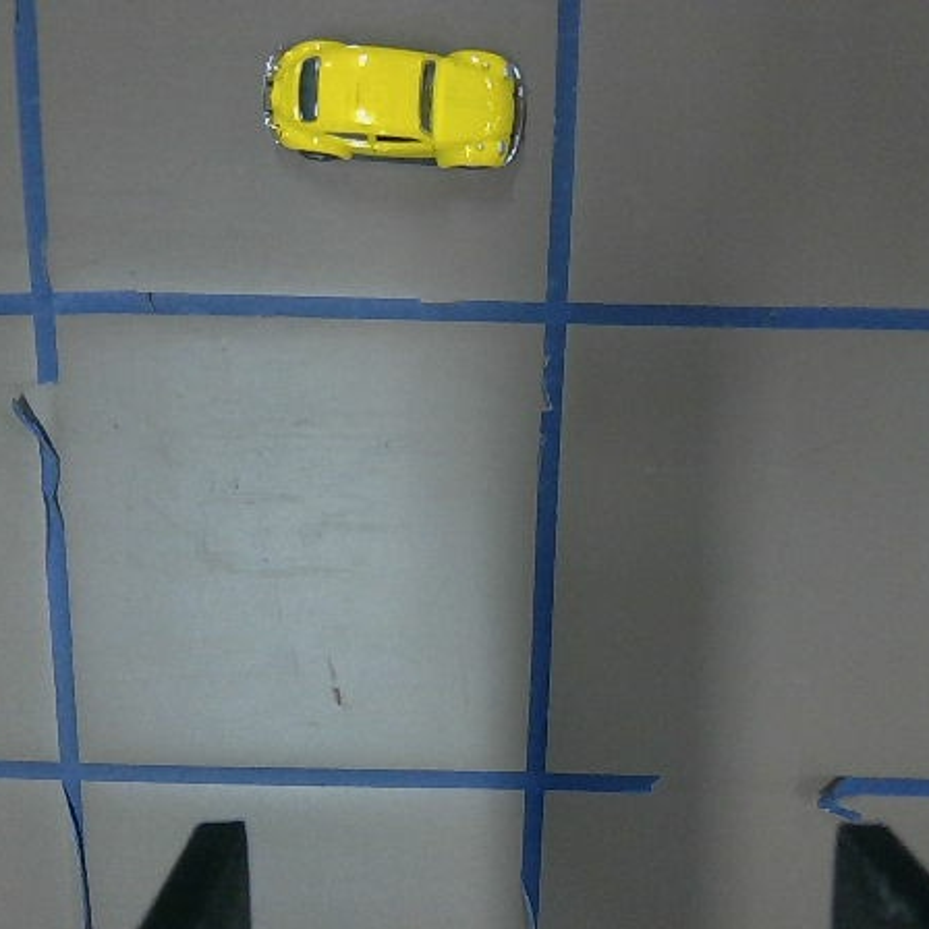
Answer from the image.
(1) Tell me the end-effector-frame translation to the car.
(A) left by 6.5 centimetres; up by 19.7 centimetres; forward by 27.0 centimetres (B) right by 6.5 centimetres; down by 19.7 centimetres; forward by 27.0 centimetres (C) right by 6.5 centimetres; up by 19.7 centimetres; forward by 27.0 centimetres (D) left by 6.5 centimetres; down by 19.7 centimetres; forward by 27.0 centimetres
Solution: A
